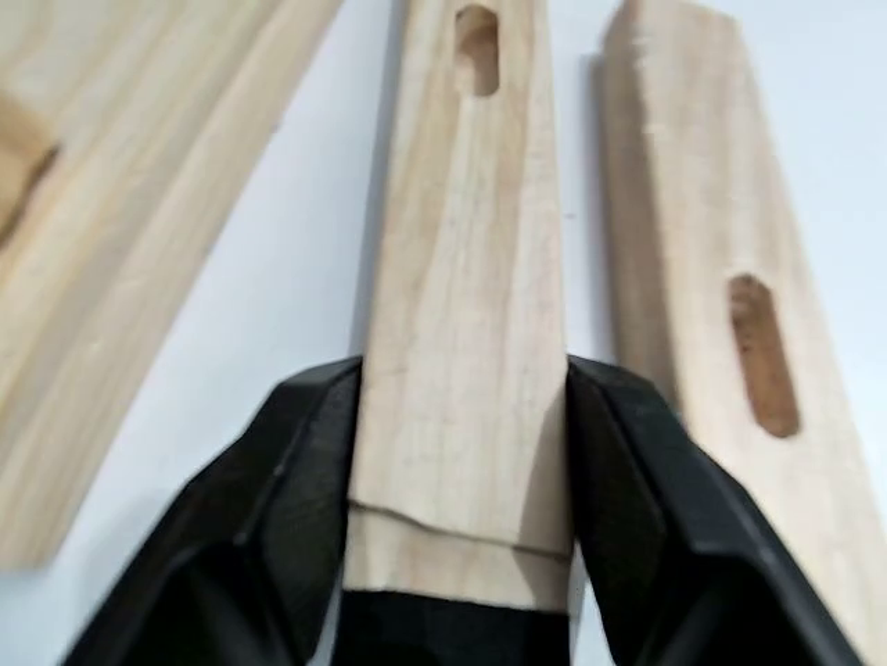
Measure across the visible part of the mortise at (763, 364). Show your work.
True size ~ 4.0 cm
Edge pixels: (743, 274), (781, 438)
Apparent size = sqrt((781 - 743)**2 + (438 - 274)**2) = 168 px
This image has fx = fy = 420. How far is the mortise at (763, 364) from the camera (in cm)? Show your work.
Distance from the camera = focal length * true size / apparent size = 420 * 4.0 / 168 = 10.0 cm
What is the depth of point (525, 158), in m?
0.109
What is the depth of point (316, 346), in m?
0.109
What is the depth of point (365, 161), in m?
0.132
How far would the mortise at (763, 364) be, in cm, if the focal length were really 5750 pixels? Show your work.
Distance from the camera = focal length * true size / apparent size = 5750 * 4.0 / 168 = 136.9 cm
